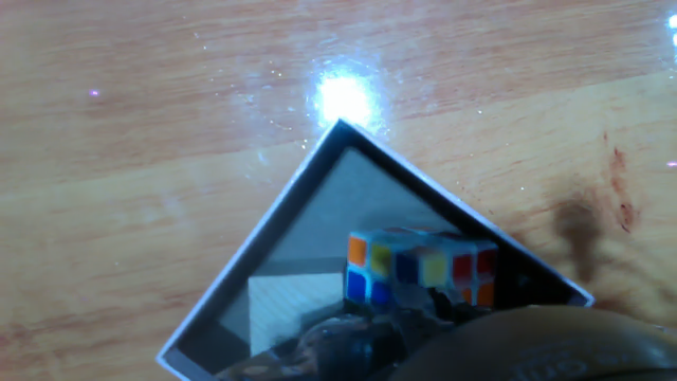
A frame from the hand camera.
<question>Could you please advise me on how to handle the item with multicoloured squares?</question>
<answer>Grip opposite sides gently, avoiding twisting it</answer>
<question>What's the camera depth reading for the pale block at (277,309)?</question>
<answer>243 mm</answer>
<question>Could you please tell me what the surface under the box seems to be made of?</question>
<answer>Wood or wood-effect material</answer>
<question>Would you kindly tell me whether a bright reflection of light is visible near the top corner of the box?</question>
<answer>Yes, a bright reflection is visible there.</answer>
